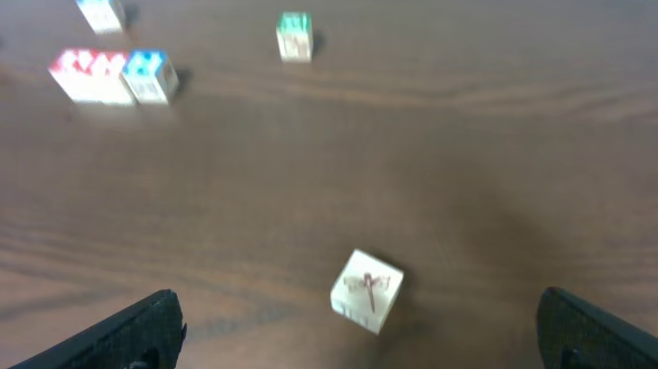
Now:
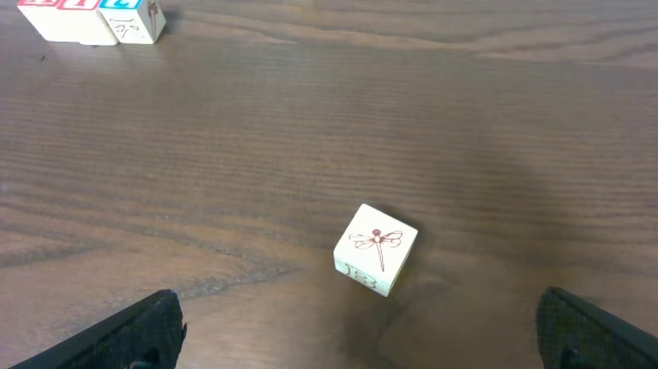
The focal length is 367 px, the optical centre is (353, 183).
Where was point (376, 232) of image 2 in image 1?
[367, 275]
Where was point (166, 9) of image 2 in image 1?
[178, 69]
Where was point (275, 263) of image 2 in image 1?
[278, 305]
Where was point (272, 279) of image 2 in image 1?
[275, 319]
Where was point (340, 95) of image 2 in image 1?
[336, 147]
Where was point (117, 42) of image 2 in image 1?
[136, 101]
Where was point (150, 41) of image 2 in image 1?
[165, 100]
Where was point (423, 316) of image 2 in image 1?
[412, 352]
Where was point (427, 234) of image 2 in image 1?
[414, 277]
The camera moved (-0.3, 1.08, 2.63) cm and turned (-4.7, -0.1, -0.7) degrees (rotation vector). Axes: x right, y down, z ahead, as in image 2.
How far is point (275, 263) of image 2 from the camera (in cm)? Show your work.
Match in image 1: (278, 305)
Lens distortion: small
Corrected for the turn = (278, 305) rotated by (4.7, 0.1, 0.7) degrees = (279, 271)
Parallax in y = 271 − 263 = 8 px, too small to triangulate
Estimated depth ≈ 19.6 cm
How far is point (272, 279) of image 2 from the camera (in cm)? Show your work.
Match in image 1: (275, 319)
Lens distortion: small
Corrected for the turn = (275, 319) rotated by (4.7, 0.1, 0.7) degrees = (276, 285)
Parallax in y = 285 − 279 = 6 px, too small to triangulate
Estimated depth ≈ 19.1 cm
